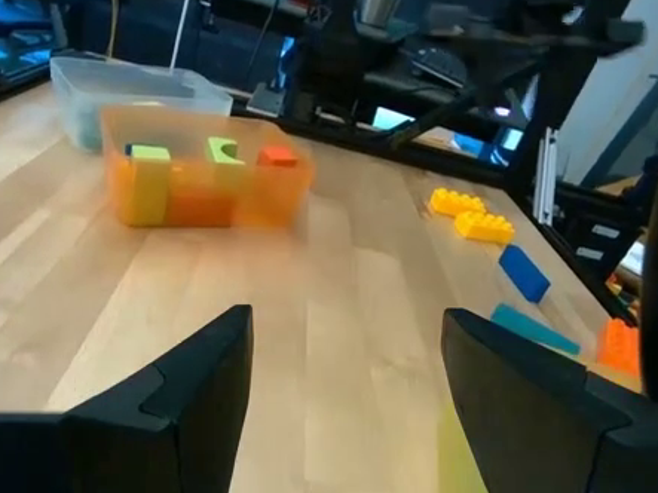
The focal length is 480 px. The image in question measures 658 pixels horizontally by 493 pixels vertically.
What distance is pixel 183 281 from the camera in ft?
1.193

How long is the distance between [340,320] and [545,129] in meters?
0.545

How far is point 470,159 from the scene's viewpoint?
811 millimetres

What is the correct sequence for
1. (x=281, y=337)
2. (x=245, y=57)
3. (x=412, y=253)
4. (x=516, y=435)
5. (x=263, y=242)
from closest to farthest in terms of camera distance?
(x=516, y=435)
(x=281, y=337)
(x=263, y=242)
(x=412, y=253)
(x=245, y=57)

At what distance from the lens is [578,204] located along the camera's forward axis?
83.1 cm

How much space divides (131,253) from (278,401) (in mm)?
175

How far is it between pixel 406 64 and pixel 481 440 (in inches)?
45.70

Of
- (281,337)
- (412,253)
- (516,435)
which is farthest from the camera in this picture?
(412,253)

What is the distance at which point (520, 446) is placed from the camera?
0.256 feet

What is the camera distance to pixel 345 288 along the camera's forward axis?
418mm

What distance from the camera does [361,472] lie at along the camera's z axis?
267mm

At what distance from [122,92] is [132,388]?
0.621 m

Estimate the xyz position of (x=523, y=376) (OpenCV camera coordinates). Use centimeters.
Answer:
(3.0, 2.0, 7.6)

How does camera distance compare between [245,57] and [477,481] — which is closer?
[477,481]

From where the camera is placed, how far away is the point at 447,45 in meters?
0.454

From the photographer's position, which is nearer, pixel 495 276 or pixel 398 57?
pixel 495 276

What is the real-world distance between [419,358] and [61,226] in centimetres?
30.4

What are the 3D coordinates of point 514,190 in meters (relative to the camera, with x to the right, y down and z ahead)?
(0.297, -0.090, 0.797)

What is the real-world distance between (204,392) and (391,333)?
328 millimetres

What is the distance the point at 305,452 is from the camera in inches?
10.52

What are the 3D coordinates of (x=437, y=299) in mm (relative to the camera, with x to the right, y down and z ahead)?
(98, 48, 447)

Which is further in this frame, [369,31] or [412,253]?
[369,31]

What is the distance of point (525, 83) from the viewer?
716 mm
